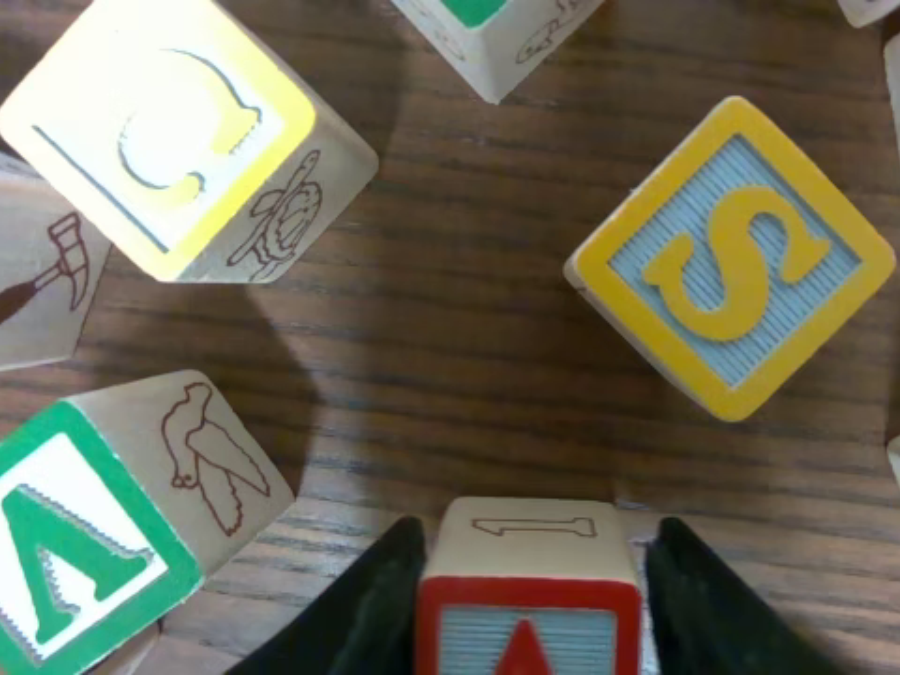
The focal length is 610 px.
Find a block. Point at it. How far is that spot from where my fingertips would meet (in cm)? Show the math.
Where the fingertips would meet: pixel (527, 553), depth ≈ 9.5 cm
Block: pixel (205, 158), depth ≈ 7.4 cm
Ahead = object depth - fingertip depth = 7.4 - 9.5 = -2.1 cm
Right of the fingertips ≈ -3.9 cm
Down from the fingertips ≈ -5.6 cm
Total distance = √(ahead² + right² + down²) = √((-2.1)² + (-3.9)² + (-5.6)²) = 7.1 cm
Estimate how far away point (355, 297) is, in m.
0.105
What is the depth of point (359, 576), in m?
0.074
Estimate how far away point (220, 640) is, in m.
0.110
